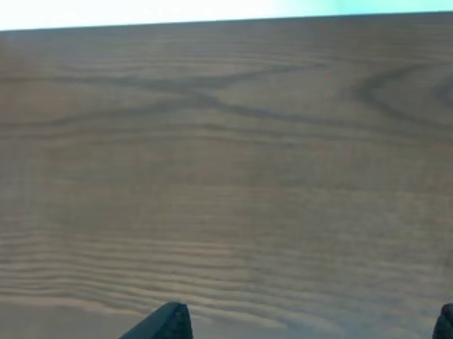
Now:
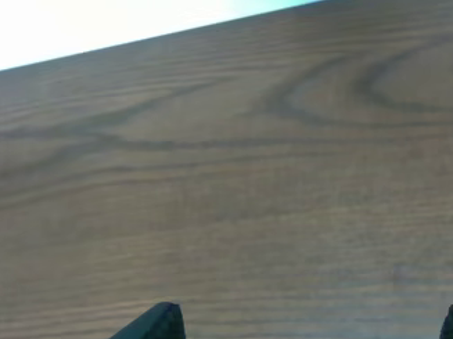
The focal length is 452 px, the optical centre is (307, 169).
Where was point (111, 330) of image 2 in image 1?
[183, 264]
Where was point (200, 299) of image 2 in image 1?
[266, 251]
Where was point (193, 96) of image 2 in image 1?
[289, 75]
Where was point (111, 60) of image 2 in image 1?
[220, 32]
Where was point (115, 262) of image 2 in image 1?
[196, 206]
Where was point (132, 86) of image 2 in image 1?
[235, 58]
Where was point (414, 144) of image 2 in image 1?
out of view
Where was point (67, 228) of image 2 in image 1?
[157, 170]
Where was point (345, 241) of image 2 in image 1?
[406, 222]
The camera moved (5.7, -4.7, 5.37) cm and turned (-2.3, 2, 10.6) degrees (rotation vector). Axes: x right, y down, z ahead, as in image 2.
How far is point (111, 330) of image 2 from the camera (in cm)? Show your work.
Same point in image 1: (183, 264)
Lens distortion: small
Corrected for the turn = (183, 264) rotated by (2.3, -2, -10.6) degrees = (185, 269)
Parallax in x = 185 − 111 = 74 px
Pixels from centre = 185 − 307 = -122 px
Depth = (focal length × move right − pixels from centre × move ahead) / parallax = (452 × 5.7 − (-122) × 5.37) / 74 = (2576.4 − (-655.14)) / 74 = 3231.54 / 74 = 43.7 cm
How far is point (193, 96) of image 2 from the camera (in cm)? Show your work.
Same point in image 1: (289, 75)
Lens distortion: small
Corrected for the turn = (289, 75) rotated by (2.3, -2, -10.6) degrees = (254, 62)
Parallax in x = 254 − 193 = 61 px
Pixels from centre = 254 − 307 = -53 px
Depth = (focal length × move right − pixels from centre × move ahead) / parallax = (452 × 5.7 − (-53) × 5.37) / 61 = (2576.4 − (-284.61)) / 61 = 2861.01 / 61 = 46.9 cm
